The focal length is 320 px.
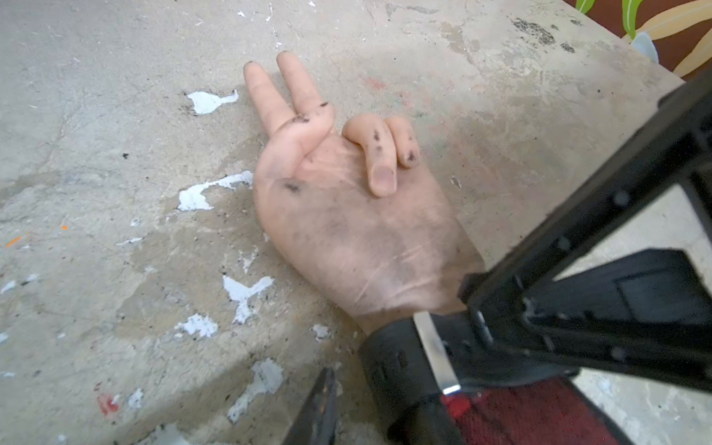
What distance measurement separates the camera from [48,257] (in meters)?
0.14

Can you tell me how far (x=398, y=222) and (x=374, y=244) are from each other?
0.54 inches

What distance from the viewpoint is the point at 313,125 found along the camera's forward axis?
0.470 feet

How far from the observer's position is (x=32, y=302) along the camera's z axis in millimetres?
135

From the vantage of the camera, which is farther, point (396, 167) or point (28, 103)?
point (28, 103)

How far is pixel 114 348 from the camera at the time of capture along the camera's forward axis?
13.1 centimetres

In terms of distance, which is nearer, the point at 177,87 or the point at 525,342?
the point at 525,342

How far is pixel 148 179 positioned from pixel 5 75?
0.11 meters

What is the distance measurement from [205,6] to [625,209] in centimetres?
32.0

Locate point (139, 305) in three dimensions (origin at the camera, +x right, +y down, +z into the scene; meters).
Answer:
(-0.090, 0.032, 0.141)

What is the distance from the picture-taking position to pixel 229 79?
225 mm

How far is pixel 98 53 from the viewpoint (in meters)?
0.21

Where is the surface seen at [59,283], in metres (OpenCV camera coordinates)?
(-0.122, 0.023, 0.140)

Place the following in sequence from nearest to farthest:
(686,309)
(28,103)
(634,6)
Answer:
(686,309)
(28,103)
(634,6)

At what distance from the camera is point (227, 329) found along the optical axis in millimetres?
141

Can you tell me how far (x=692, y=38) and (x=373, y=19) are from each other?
0.47 m

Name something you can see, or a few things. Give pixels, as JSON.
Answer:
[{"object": "watch", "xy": [392, 370]}]

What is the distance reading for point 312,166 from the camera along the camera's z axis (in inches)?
5.53
